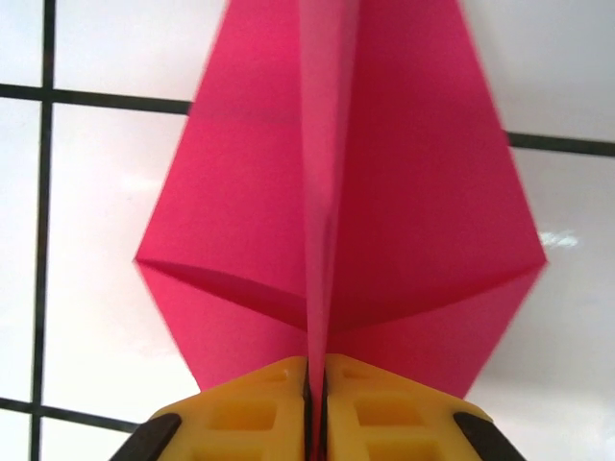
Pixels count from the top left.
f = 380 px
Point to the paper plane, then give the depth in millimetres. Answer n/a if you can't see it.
(336,192), 102 mm
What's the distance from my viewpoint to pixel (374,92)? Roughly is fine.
About 98 mm from the camera.
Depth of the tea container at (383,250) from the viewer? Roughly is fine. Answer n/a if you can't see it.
n/a
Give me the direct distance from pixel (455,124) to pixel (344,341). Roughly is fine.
Somewhere around 64 mm.
